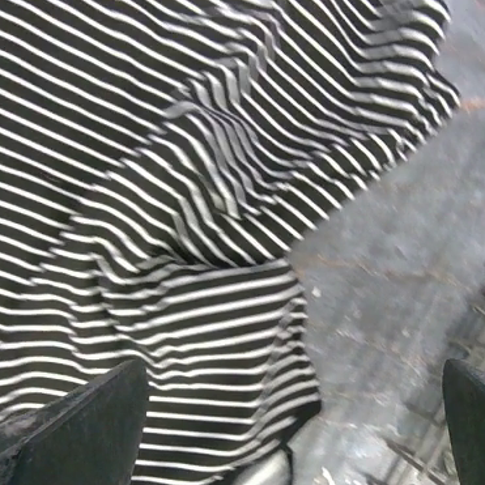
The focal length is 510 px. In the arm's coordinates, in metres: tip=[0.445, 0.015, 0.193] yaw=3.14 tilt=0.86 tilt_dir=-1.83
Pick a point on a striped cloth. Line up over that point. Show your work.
Striped cloth: at (67, 110)
Where the gripper would land: (225, 329)
Error right in the image ≈ -0.080 m
Error up in the image ≈ 0.120 m
Image right, in the arm's axes = (cos(yaw), sin(yaw)) = (cos(3.14), sin(3.14)) = (-1.000, 0.002)
Image up, in the arm's axes = (-sin(yaw), cos(yaw)) = (-0.002, -1.000)
Move = error right × image right + error up × image up = -0.080 × (-1.000, 0.002) + 0.120 × (-0.002, -1.000) = (0.080, -0.120) m
Goal = tip + move = (0.445, 0.015) + (0.080, -0.120) = (0.525, -0.105) m
Distance to move = √(0.080² + (-0.120)²) = 0.144 m
Lined up before moving (within 0.02 m)? 0.144 ≥ 0.02, so no
